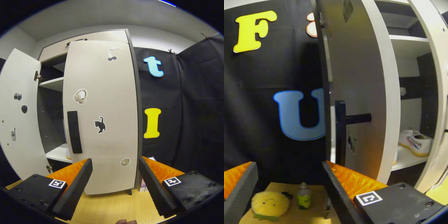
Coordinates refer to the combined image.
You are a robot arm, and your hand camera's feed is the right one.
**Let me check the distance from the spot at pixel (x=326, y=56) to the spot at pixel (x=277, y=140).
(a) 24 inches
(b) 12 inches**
a

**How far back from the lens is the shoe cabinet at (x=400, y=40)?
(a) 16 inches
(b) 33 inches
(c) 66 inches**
a

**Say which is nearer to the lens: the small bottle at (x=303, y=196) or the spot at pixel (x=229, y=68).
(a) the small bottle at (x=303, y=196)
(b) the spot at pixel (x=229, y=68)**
a

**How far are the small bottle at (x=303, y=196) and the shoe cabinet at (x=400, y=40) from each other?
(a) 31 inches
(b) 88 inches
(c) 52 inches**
a

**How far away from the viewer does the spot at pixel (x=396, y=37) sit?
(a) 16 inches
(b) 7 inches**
a

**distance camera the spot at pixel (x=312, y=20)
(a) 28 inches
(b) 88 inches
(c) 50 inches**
a

